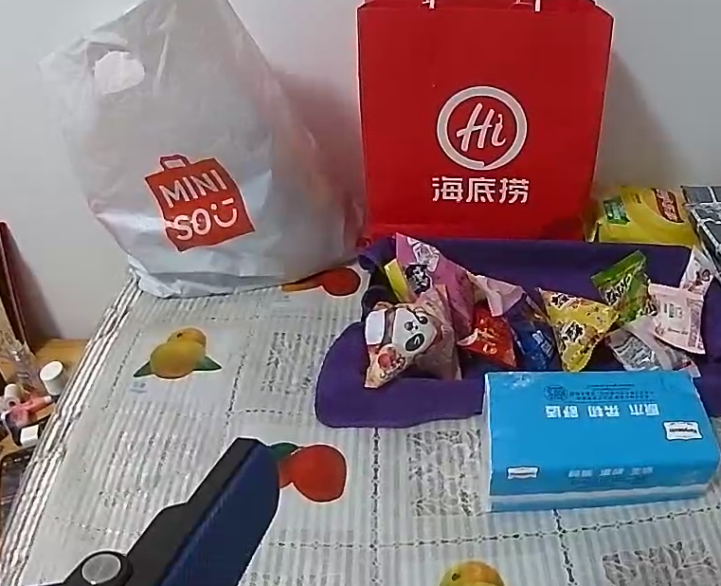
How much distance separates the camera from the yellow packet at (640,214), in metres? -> about 0.586 metres
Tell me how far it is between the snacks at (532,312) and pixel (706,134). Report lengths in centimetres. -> about 37.8 centimetres
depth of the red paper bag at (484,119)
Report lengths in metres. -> about 0.518 metres
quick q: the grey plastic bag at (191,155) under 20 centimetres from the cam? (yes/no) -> no
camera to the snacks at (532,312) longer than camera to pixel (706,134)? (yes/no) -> no
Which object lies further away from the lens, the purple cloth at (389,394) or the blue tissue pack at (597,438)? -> the purple cloth
